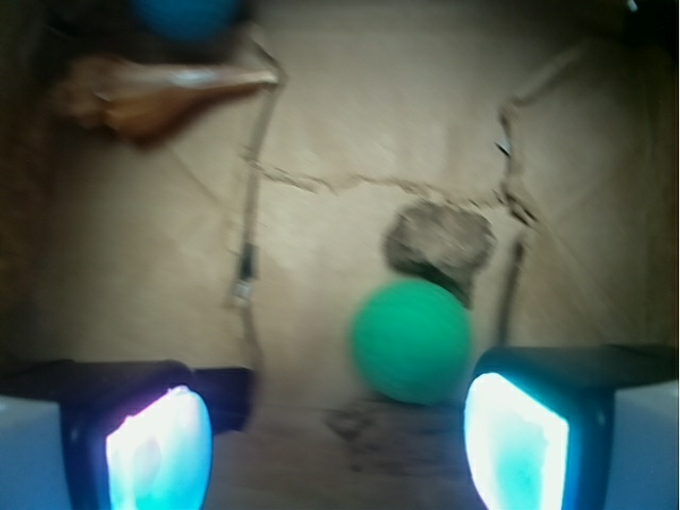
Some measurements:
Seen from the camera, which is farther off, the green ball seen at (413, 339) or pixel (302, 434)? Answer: Pixel (302, 434).
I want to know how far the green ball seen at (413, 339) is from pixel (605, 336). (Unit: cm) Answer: 8.5 cm.
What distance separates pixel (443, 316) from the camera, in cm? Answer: 11.0 cm.
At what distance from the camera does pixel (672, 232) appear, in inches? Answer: 4.9 in.
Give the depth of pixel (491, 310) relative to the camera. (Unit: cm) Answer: 13.6 cm.
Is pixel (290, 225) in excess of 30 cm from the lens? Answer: No.
